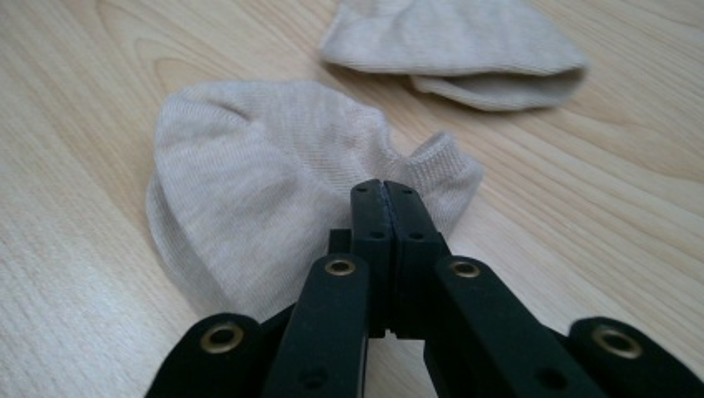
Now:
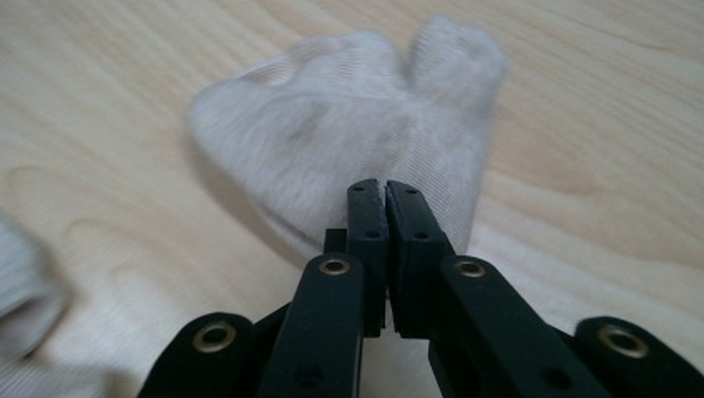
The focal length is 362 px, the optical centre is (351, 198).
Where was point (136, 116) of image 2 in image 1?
[251, 31]
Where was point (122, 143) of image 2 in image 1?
[240, 49]
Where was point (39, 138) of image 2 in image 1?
[176, 39]
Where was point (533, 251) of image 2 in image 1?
[573, 158]
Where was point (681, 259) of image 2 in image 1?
[697, 178]
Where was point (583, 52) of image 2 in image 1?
[619, 21]
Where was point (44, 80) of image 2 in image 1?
out of view
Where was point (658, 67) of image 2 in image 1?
[685, 37]
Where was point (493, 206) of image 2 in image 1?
[540, 123]
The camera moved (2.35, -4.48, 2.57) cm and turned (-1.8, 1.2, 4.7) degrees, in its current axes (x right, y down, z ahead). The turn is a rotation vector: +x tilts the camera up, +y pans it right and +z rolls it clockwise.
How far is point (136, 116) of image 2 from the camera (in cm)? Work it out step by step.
Same point in image 1: (251, 31)
Lens distortion: small
Corrected for the turn = (251, 31) rotated by (1.8, -1.2, -4.7) degrees = (227, 25)
Disparity in x = 227 - 136 = 91 px
Pixels from centre = 227 - 351 = -124 px
Depth = (focal length × move right - pixels from centre × move ahead) / disparity = (362 × 2.35 - (-124) × 2.57) / 91 = (850.7 - (-318.68)) / 91 = 1169.38 / 91 = 12.9 cm
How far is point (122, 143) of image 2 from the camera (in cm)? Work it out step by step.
Same point in image 1: (240, 49)
Lens distortion: small
Corrected for the turn = (240, 49) rotated by (1.8, -1.2, -4.7) degrees = (218, 45)
Disparity in y = 45 - 143 = -98 px
Pixels from centre = 45 - 198 = -153 px
Depth = (focal length × move down - pixels from centre × move ahead) / disparity = (362 × (-4.48) - (-153) × 2.57) / (-98) = (-1621.76 - (-393.21)) / (-98) = -1228.55 / (-98) = 12.5 cm
